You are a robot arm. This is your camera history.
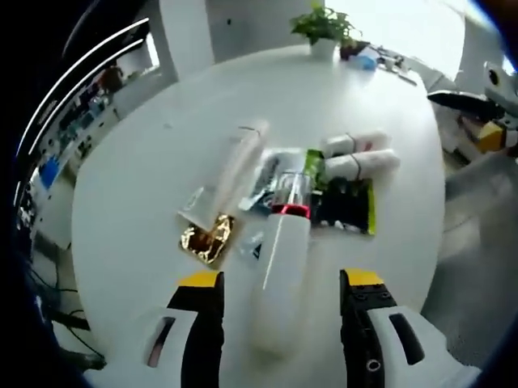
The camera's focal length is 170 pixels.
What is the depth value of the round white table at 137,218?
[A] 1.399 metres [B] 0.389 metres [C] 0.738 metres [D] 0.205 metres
[D]
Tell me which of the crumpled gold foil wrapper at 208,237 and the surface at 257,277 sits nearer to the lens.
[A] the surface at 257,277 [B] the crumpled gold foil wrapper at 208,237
[A]
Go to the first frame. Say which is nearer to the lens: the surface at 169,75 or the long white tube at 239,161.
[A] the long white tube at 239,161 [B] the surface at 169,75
[A]
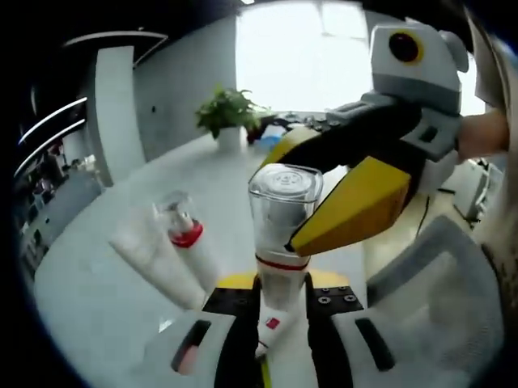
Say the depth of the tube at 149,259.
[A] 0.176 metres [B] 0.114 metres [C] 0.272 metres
[B]
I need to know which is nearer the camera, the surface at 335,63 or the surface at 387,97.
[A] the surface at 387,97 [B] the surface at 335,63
[A]
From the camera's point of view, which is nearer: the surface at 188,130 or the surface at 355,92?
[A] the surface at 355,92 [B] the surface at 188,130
[A]
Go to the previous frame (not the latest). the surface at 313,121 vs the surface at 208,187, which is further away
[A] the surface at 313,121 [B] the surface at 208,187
[A]
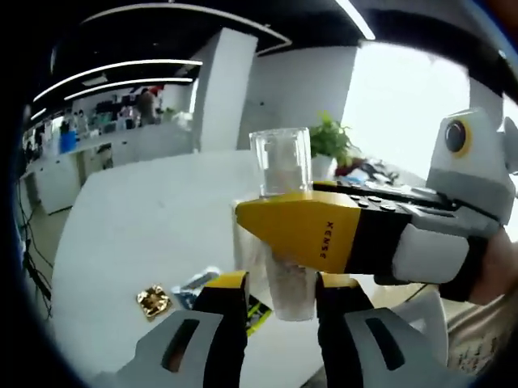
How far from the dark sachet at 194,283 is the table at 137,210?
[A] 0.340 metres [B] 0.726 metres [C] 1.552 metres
[A]
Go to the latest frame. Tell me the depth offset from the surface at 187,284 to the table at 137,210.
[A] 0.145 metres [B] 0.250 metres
[A]
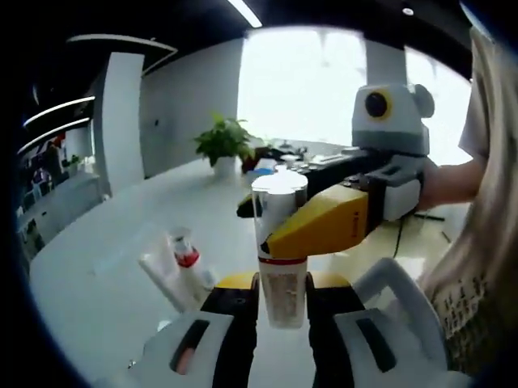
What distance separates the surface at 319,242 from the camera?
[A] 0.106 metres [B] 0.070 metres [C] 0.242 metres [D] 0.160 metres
[B]
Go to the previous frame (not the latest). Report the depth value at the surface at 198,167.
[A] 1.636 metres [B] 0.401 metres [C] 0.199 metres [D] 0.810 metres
[D]
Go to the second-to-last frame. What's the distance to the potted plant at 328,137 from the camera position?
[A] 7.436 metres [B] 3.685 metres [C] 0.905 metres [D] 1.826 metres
[C]
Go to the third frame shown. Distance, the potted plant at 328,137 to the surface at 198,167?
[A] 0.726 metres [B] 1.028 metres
[A]
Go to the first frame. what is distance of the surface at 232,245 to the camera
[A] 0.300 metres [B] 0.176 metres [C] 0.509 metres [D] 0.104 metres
[B]
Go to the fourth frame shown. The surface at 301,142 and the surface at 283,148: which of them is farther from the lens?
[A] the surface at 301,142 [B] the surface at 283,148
[A]
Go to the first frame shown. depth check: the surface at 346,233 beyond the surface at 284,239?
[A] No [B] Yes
[B]
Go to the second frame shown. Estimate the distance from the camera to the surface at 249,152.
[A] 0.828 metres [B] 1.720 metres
[A]
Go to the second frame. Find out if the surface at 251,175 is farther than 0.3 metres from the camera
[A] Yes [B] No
[A]
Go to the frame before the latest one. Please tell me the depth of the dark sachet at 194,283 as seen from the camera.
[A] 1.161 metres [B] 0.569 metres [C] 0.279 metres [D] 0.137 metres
[C]
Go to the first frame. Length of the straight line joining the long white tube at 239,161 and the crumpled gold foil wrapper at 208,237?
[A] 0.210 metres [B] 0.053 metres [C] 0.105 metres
[C]
